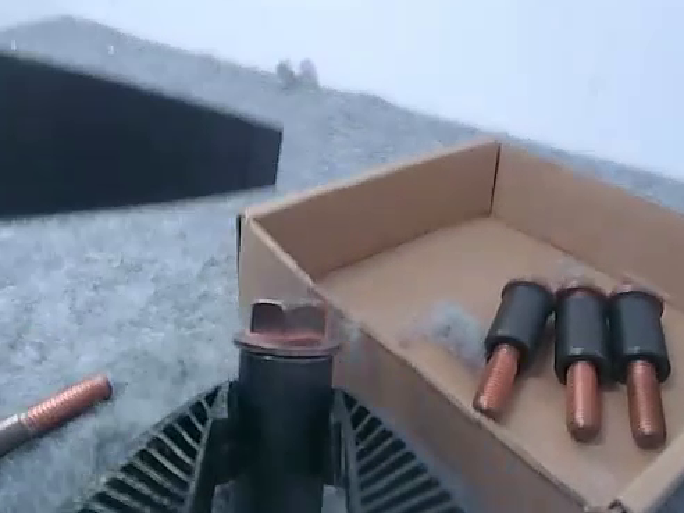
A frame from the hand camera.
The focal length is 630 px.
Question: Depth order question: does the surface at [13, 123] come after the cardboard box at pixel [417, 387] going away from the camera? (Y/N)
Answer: N

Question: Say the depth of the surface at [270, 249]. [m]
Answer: About 0.203 metres from the camera.

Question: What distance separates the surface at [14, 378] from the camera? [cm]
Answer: 20.3 centimetres, roughly.

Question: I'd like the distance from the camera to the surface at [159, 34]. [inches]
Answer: The depth is 22.5 inches.

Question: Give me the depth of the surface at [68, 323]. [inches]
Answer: Estimated at 9.0 inches.

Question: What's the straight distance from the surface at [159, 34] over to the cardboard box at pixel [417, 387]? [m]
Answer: I get 0.507 metres.

